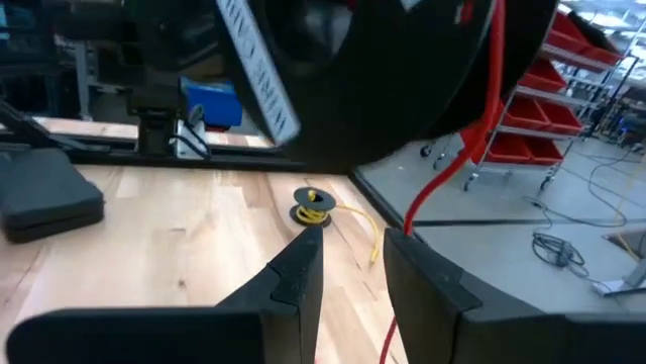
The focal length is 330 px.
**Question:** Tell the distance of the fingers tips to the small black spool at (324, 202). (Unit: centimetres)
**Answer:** approx. 39.7 cm

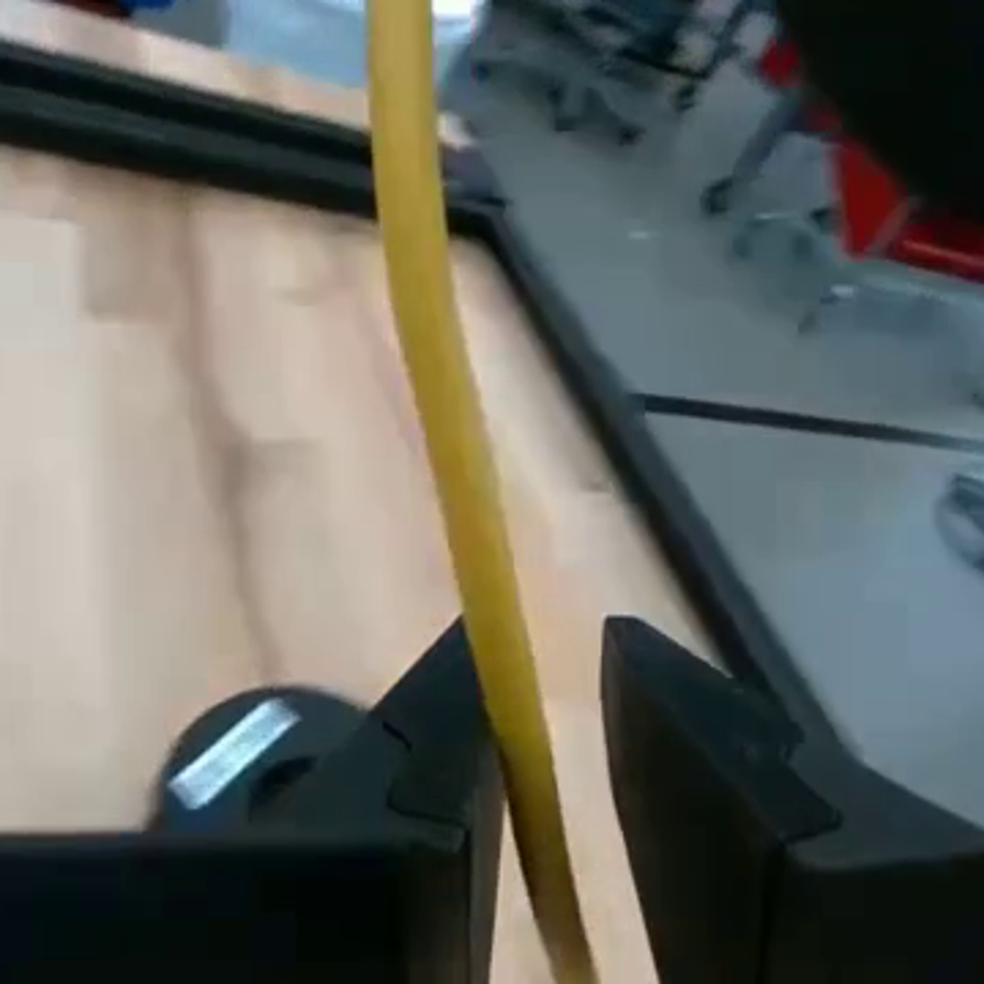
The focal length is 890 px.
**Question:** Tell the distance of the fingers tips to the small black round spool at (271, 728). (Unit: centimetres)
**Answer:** approx. 13.3 cm

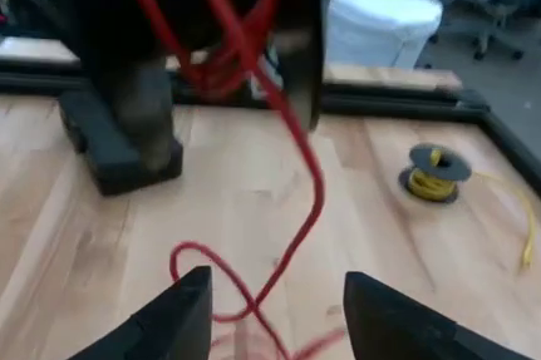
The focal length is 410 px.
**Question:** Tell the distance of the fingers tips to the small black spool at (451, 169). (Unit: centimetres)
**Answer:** approx. 39.6 cm

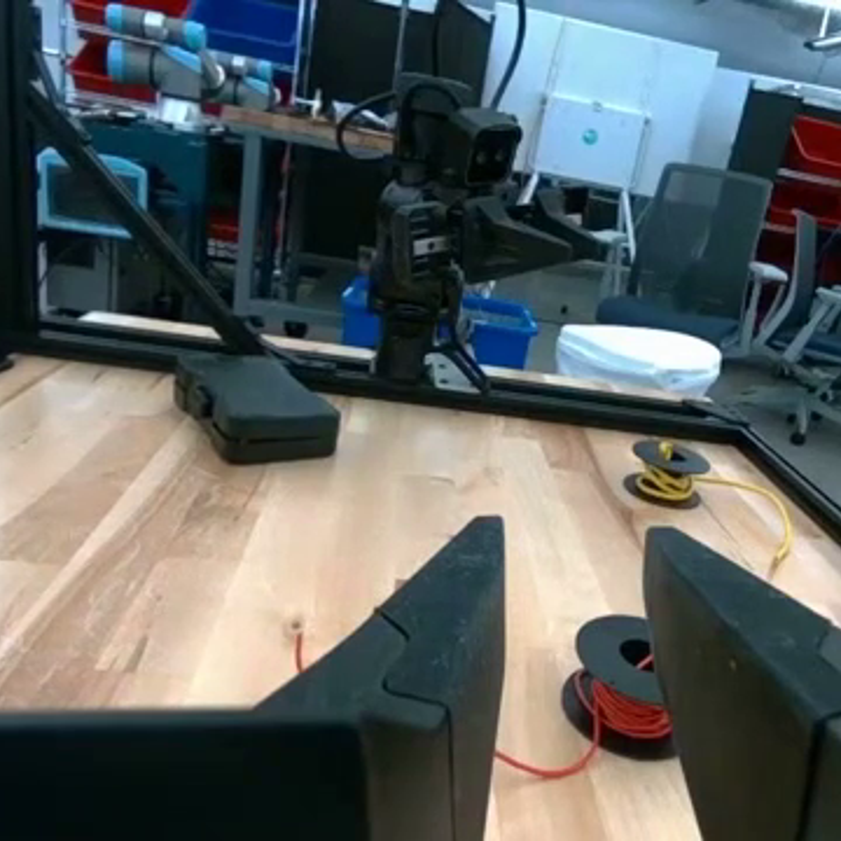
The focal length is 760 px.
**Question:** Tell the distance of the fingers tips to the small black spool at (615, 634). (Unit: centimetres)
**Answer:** approx. 28.7 cm

